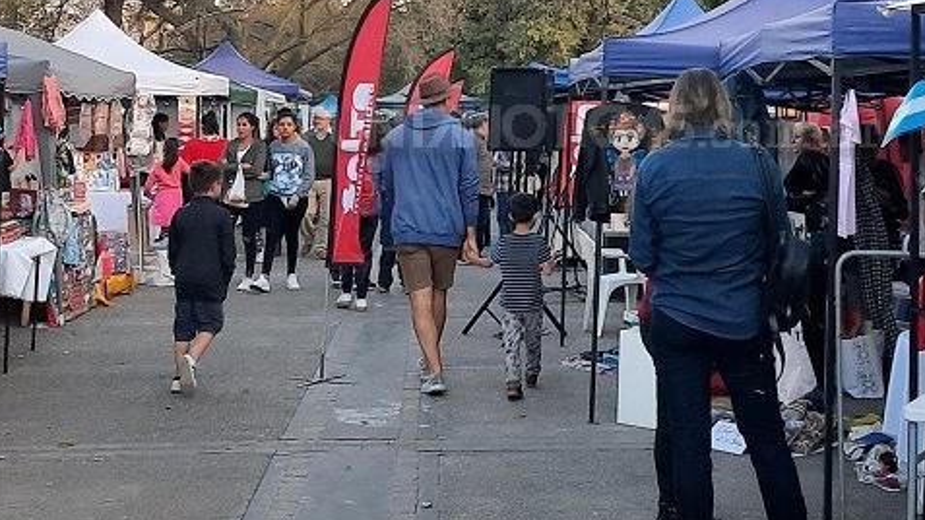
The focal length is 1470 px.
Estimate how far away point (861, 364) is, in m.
8.250
